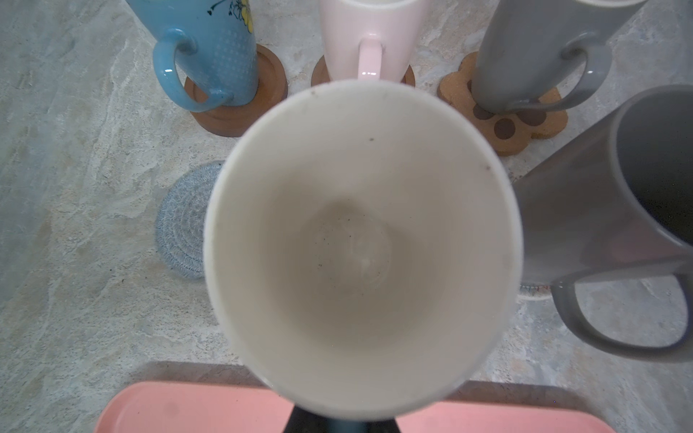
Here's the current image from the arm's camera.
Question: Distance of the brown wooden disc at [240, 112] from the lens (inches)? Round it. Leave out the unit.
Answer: 10

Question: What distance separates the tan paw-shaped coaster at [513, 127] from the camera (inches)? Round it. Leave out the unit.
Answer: 10

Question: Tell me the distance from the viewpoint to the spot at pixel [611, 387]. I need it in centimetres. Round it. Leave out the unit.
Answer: 19

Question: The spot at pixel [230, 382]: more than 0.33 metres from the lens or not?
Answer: no

